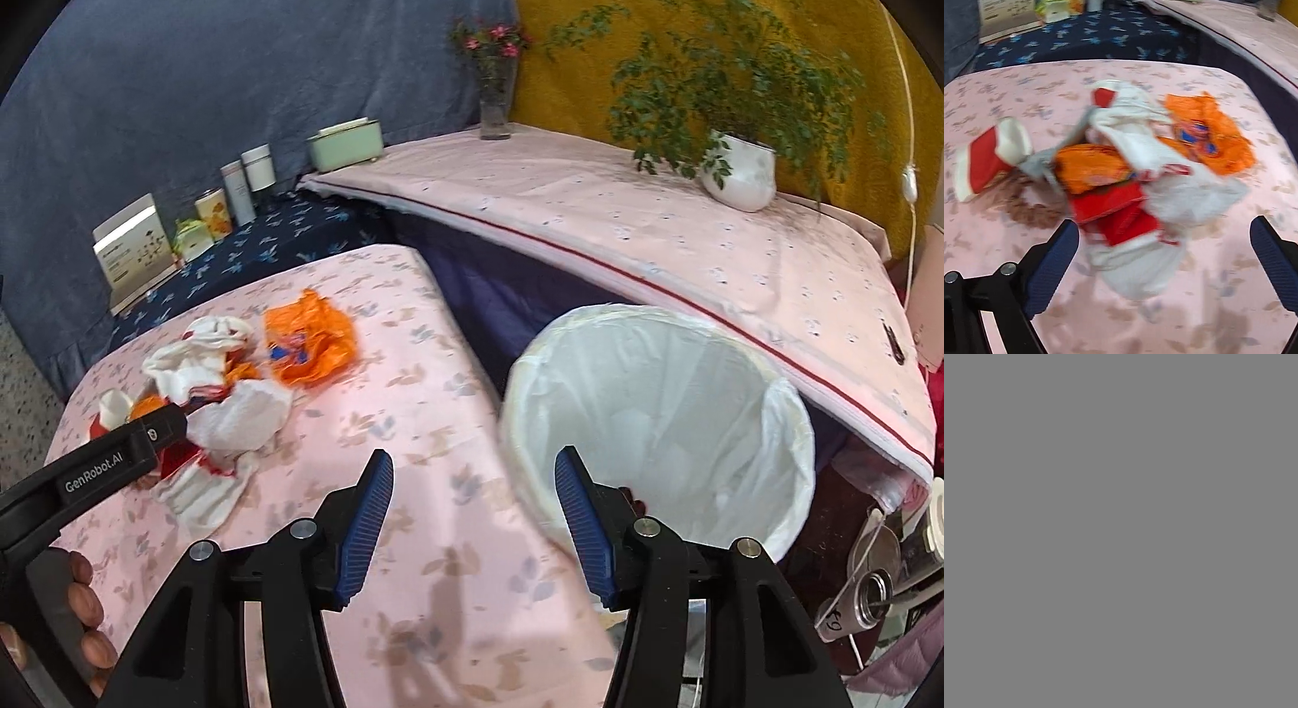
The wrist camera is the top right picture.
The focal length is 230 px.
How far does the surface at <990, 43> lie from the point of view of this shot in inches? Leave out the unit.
21.9

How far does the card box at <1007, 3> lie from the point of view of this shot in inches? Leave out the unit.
22.8

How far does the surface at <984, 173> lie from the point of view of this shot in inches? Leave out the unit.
7.9

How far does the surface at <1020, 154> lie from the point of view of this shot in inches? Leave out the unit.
8.3

